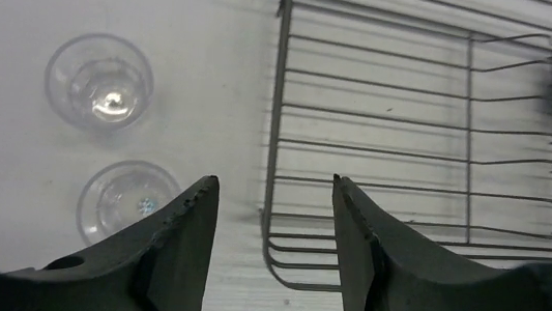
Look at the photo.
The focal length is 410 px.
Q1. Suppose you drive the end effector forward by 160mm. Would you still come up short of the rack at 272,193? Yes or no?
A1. No

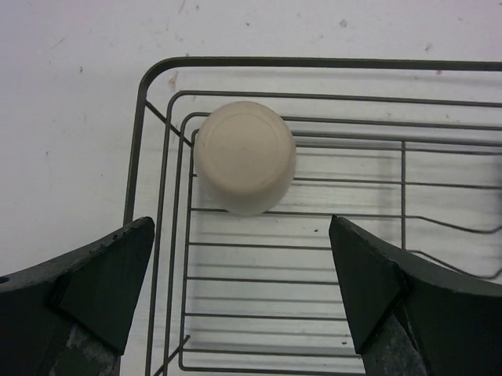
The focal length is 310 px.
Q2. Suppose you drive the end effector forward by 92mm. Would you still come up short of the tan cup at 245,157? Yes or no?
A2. No

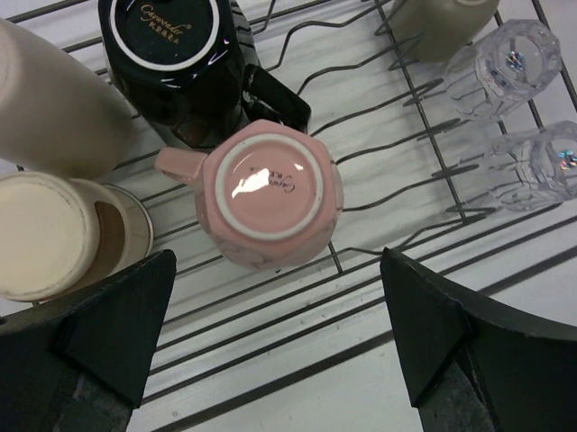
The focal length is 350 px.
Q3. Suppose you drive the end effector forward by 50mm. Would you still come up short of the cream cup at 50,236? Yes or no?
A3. No

